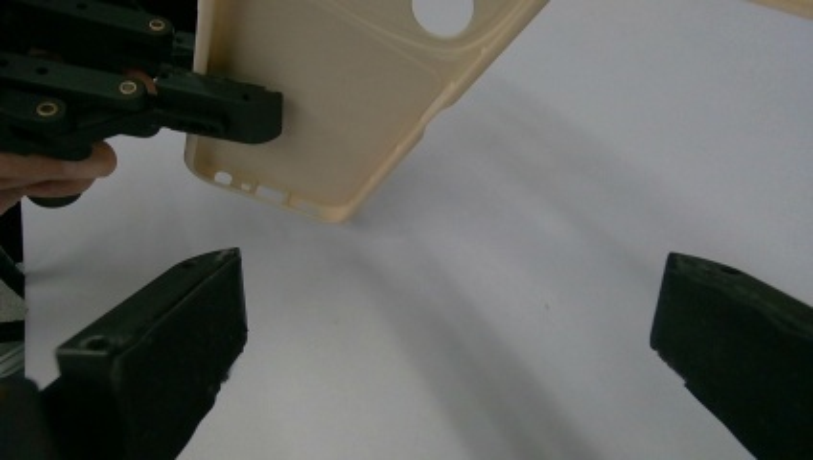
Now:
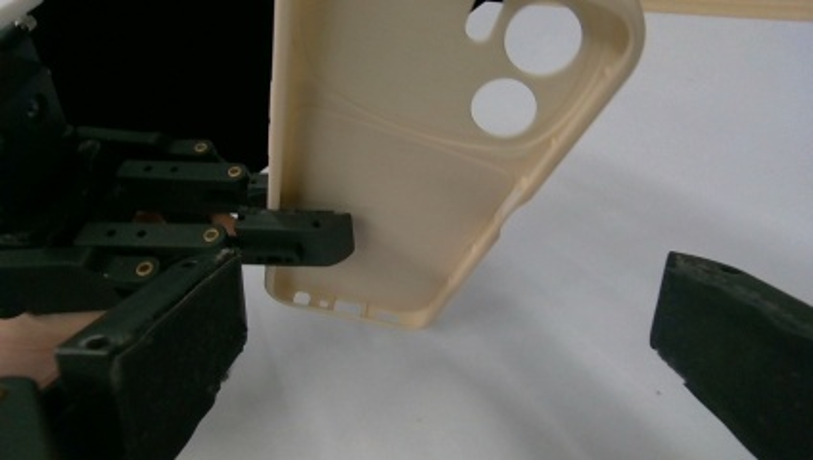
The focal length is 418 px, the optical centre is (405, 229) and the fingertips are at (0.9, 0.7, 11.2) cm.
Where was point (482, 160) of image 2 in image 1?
[414, 61]
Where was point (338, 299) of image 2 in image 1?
[260, 185]
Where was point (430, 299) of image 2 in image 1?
[351, 196]
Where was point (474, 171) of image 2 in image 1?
[405, 72]
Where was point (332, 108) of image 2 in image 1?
out of view
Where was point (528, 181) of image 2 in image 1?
[454, 86]
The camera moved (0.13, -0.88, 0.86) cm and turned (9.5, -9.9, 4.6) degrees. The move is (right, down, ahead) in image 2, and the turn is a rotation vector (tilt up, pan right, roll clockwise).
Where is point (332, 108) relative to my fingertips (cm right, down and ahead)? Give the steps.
Same point in image 1: out of view, so can't triangulate
Estimated depth ~ 12.6 cm
Right of the camera = (x - centre x) * depth / focal length = (332 - 405) * 12.6 / 418 = -2.2 cm
Down from the camera = (y - centre y) * depth / focal length = (108 - 229) * 12.6 / 418 = -3.6 cm
From the fingertips = (right, down, depth) - fingertips = (-2.2, -3.6, 12.6) - (0.9, 0.7, 11.2) = (-3.1, -4.3, 1.4) cm
Between the fingers? no
